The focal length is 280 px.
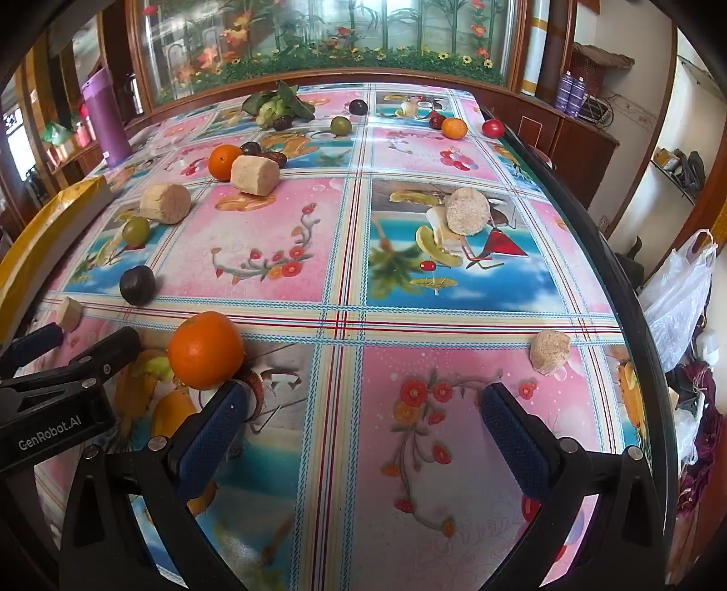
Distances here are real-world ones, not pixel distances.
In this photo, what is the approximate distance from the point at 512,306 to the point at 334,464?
0.122 m

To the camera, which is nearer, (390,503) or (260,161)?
(390,503)

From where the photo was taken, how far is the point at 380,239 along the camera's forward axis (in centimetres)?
17.1

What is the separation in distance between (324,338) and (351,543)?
9.2cm

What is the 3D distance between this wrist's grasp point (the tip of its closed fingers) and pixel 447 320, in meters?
0.051

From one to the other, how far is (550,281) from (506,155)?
21.3 cm

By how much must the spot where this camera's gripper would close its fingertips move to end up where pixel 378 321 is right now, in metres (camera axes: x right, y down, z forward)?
(0.007, -0.028, 0.006)

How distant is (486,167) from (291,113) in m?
0.268

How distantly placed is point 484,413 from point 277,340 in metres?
0.099

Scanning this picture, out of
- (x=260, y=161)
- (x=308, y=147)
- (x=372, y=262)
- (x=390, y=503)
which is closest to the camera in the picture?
(x=390, y=503)

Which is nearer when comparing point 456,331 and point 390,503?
point 390,503

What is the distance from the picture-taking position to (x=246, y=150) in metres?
0.225

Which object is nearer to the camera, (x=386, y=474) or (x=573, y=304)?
(x=386, y=474)

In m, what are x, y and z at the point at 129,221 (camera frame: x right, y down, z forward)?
(-0.190, -0.067, 0.163)

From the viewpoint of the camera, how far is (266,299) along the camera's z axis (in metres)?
0.144

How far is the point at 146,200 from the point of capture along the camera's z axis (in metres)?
0.160

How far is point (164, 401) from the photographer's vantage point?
0.106 meters

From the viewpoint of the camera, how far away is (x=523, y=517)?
0.075 metres

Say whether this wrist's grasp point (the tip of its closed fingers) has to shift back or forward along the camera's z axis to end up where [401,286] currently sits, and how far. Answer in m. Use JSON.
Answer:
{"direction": "forward", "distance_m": 0.019}

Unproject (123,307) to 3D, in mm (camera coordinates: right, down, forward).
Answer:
(-162, 2, 139)

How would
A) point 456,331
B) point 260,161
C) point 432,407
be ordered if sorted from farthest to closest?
1. point 260,161
2. point 456,331
3. point 432,407

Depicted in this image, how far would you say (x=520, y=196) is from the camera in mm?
213

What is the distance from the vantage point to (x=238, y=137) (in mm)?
306

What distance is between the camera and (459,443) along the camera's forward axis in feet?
0.326

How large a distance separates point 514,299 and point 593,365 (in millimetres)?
64

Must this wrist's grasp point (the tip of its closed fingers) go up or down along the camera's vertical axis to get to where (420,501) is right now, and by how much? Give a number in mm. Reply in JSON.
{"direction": "down", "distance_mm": 39}

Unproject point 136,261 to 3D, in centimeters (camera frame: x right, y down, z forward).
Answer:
(-17.6, -3.3, 16.5)
